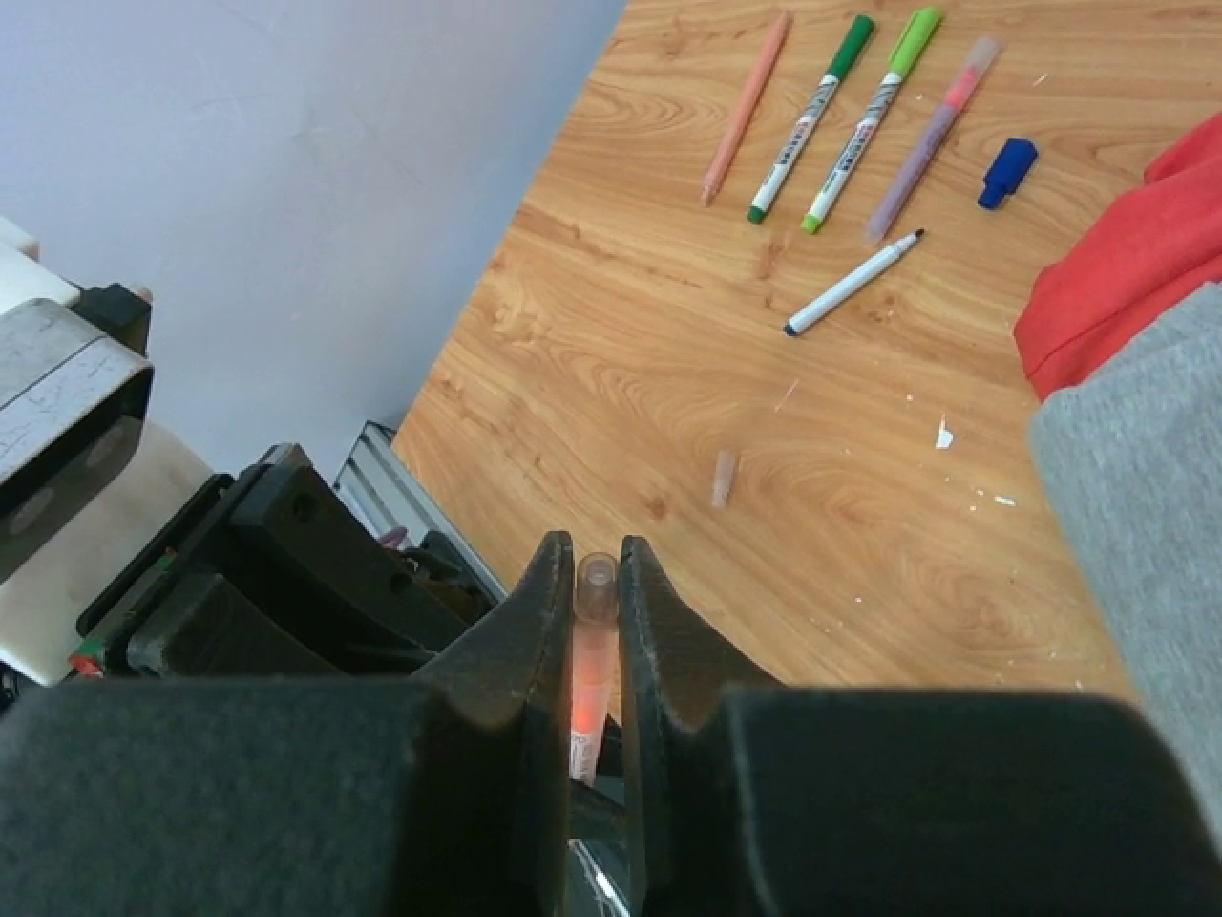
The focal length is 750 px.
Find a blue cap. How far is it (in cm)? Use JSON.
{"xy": [1005, 169], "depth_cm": 35.6}
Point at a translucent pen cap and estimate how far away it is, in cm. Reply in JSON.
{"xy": [594, 583], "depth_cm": 13.2}
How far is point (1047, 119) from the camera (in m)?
0.361
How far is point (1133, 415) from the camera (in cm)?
26.5
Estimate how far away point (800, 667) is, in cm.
36.1
